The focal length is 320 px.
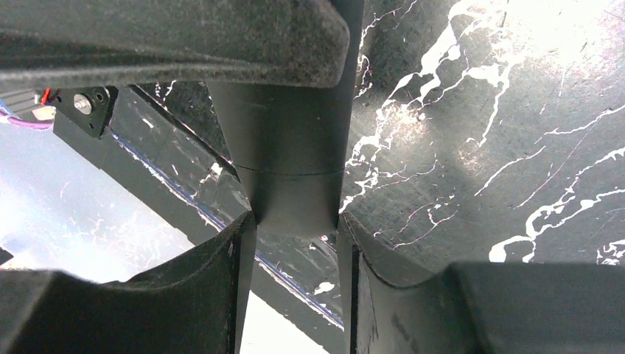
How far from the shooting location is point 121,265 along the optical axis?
45.0cm

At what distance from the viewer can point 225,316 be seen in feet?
0.286

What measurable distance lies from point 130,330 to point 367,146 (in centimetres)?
21.0

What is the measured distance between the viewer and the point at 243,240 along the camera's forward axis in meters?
0.111

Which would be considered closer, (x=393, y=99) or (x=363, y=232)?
(x=363, y=232)

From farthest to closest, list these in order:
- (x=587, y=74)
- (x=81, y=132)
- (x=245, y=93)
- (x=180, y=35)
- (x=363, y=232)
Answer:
(x=81, y=132) → (x=587, y=74) → (x=363, y=232) → (x=245, y=93) → (x=180, y=35)

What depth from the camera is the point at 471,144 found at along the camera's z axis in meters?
0.215

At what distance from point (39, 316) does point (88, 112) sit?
1.147ft

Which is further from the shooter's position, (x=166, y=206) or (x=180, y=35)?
(x=166, y=206)

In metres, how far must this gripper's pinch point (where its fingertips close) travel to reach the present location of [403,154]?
0.118

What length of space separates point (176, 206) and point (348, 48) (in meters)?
0.325

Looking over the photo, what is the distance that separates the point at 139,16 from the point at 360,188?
0.220 m

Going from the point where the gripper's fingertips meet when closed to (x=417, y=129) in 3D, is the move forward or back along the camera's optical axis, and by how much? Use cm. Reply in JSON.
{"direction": "forward", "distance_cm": 7.2}

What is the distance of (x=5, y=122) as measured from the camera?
374 mm

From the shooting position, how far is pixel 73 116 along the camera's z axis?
32.3 cm

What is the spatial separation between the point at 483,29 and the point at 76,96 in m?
0.348

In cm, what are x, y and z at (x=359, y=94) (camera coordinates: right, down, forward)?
(3.2, -6.0, 22.4)

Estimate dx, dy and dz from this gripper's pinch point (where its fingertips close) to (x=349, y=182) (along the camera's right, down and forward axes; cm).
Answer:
(3.8, -1.6, 11.2)

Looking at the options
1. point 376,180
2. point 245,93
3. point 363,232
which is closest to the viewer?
point 245,93

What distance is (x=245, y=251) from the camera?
0.113 m

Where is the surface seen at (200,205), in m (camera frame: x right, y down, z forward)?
(-0.117, 0.026, 0.334)

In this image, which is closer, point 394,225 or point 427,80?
point 427,80

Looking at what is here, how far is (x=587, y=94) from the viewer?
0.593 feet

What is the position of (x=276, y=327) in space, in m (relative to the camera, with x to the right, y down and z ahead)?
(-0.046, 0.183, 0.397)

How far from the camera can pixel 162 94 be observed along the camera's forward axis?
0.910 feet

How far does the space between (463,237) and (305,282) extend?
16.7cm

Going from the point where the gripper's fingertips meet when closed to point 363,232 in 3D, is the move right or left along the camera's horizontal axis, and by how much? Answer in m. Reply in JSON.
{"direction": "right", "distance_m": 0.025}
